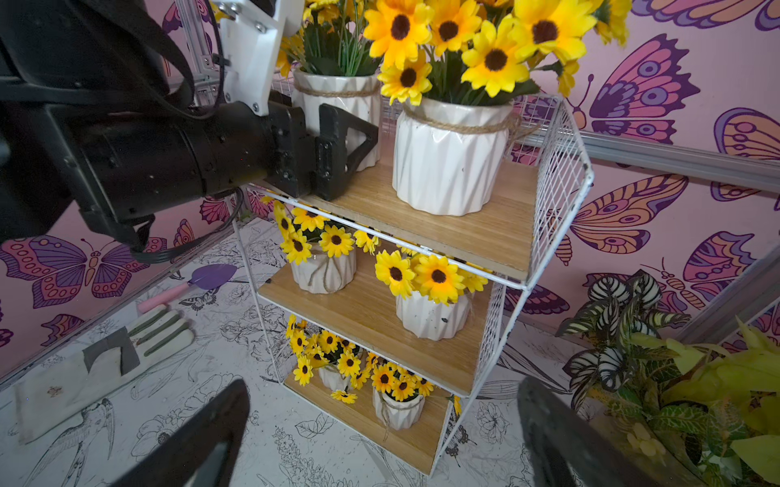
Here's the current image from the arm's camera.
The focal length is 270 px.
Query: Measure the sideways offset of the sunflower pot @ <451, 139> from the jaws. Tell me briefly.
Result: Looks like 4.6 centimeters right.
Query: How far away along the pointing direction is the sunflower pot @ <451, 139> from the gripper fingertips? Tell me briefly.
Result: Approximately 14.0 centimeters.
Query: In the wrist image, what vertical offset does the sunflower pot @ <451, 139> have from the end effector's pointing axis? Tell me briefly.
Result: Estimate: 6.0 centimeters up.
